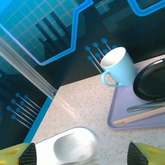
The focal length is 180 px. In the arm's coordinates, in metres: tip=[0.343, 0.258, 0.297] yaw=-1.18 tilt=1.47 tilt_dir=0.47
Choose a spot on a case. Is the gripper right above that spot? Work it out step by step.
Case: pixel (72, 147)
Spot straight below the gripper: (96, 164)
Error right in the picture ≈ -0.010 m
Error up in the picture ≈ 0.010 m
Picture right, in the arm's axes = (cos(yaw), sin(yaw)) = (cos(-1.18), sin(-1.18)) = (0.381, -0.925)
Picture up, in the arm's axes = (-sin(yaw), cos(yaw)) = (0.925, 0.381)
Move = error right × picture right + error up × picture up = -0.010 × (0.381, -0.925) + 0.010 × (0.925, 0.381) = (0.005, 0.013) m
Goal = tip + move = (0.343, 0.258) + (0.005, 0.013) = (0.348, 0.271) m
Length of the move = √(0.005² + 0.013²) = 0.014 m
Lined up (within 0.02 m)? 0.014 < 0.02, so yes
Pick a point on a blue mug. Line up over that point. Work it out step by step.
Blue mug: pixel (118, 69)
Spot straight below the gripper: (96, 164)
Error right in the picture ≈ -0.009 m, ignoring height (the point only appears right of the landing spot because of the viewpoint)
Error up in the picture ≈ 0.378 m
Picture right, in the arm's axes = (cos(yaw), sin(yaw)) = (cos(-1.18), sin(-1.18)) = (0.381, -0.925)
Picture up, in the arm's axes = (-sin(yaw), cos(yaw)) = (0.925, 0.381)
Move = error right × picture right + error up × picture up = -0.009 × (0.381, -0.925) + 0.378 × (0.925, 0.381) = (0.346, 0.152) m
Goal = tip + move = (0.343, 0.258) + (0.346, 0.152) = (0.689, 0.410) m
Length of the move = √(0.346² + 0.152²) = 0.378 m
Lined up before moving (within 0.02 m)? 0.378 ≥ 0.02, so no
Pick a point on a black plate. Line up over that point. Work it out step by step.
Black plate: pixel (161, 78)
Spot straight below the gripper: (96, 164)
Error right in the picture ≈ 0.073 m
Error up in the picture ≈ 0.341 m
Picture right, in the arm's axes = (cos(yaw), sin(yaw)) = (cos(-1.18), sin(-1.18)) = (0.381, -0.925)
Picture up, in the arm's axes = (-sin(yaw), cos(yaw)) = (0.925, 0.381)
Move = error right × picture right + error up × picture up = 0.073 × (0.381, -0.925) + 0.341 × (0.925, 0.381) = (0.343, 0.062) m
Goal = tip + move = (0.343, 0.258) + (0.343, 0.062) = (0.686, 0.320) m
Length of the move = √(0.343² + 0.062²) = 0.349 m
Lined up before moving (within 0.02 m)? 0.349 ≥ 0.02, so no
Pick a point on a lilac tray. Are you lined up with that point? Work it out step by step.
Lilac tray: pixel (159, 117)
Spot straight below the gripper: (96, 164)
Error right in the picture ≈ 0.020 m
Error up in the picture ≈ 0.238 m
Picture right, in the arm's axes = (cos(yaw), sin(yaw)) = (cos(-1.18), sin(-1.18)) = (0.381, -0.925)
Picture up, in the arm's axes = (-sin(yaw), cos(yaw)) = (0.925, 0.381)
Move = error right × picture right + error up × picture up = 0.020 × (0.381, -0.925) + 0.238 × (0.925, 0.381) = (0.228, 0.072) m
Goal = tip + move = (0.343, 0.258) + (0.228, 0.072) = (0.571, 0.330) m
Length of the move = √(0.228² + 0.072²) = 0.239 m
Lined up (within 0.02 m)? 0.239 ≥ 0.02, so no
